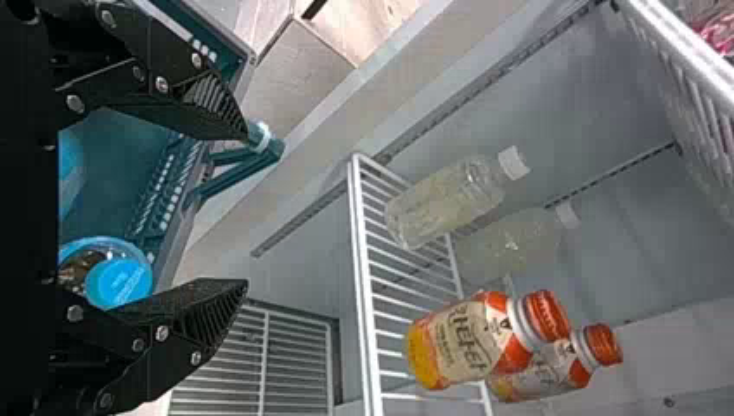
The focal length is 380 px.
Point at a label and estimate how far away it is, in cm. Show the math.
Location: (470, 330)
Edges: (464, 304), (482, 378)
Span in the image = √((482 - 464)² + (378 - 304)²) = 76 px
Real span ≈ 5.7 cm
Distance = focal length · real span / span in the image = 380 · 5.7 / 76 = 28.5 cm
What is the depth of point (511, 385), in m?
0.383
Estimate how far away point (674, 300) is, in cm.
46.0
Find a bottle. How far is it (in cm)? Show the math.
Location: (459, 193)
Edges: (389, 231), (521, 159)
Span in the image = √((521 - 389)² + (231 - 159)²) = 150 px
Real span ≈ 15.2 cm
Distance = focal length · real span / span in the image = 380 · 15.2 / 150 = 38.5 cm
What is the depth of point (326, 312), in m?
0.865
